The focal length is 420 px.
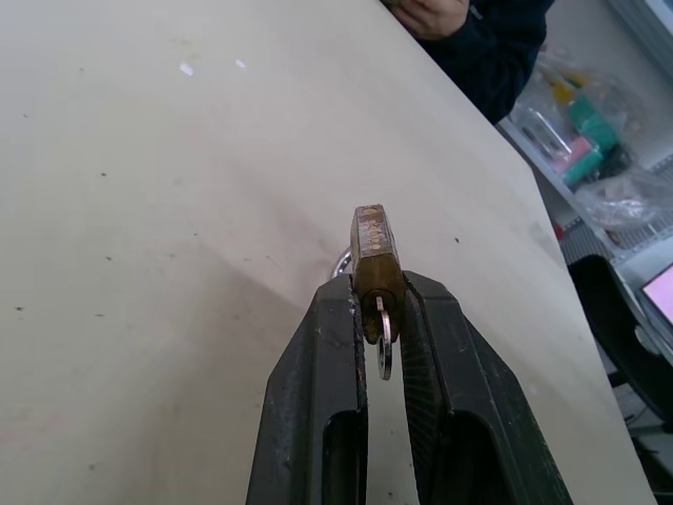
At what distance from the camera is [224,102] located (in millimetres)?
155

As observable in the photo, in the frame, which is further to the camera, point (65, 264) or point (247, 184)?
point (247, 184)

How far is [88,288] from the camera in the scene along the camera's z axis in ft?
0.274

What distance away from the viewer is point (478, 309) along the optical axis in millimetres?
196

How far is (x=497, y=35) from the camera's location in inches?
28.19

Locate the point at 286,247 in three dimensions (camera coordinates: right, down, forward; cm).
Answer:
(-1.5, -0.2, 13.0)

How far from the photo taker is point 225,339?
95mm

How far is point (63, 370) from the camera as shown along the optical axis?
7.3cm

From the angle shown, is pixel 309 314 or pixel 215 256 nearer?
pixel 309 314

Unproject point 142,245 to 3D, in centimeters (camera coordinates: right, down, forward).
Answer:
(-4.6, -0.2, 9.8)

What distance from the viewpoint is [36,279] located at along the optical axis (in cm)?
7.8

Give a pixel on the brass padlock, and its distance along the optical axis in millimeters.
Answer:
[374,253], 95 millimeters

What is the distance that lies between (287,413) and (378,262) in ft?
0.139

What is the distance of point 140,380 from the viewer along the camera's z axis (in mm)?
79

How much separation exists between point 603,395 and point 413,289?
0.230 meters

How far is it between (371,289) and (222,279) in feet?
0.130

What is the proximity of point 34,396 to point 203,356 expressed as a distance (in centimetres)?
3.0

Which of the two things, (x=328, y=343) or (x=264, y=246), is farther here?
(x=264, y=246)

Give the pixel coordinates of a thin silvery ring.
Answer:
(386, 334)
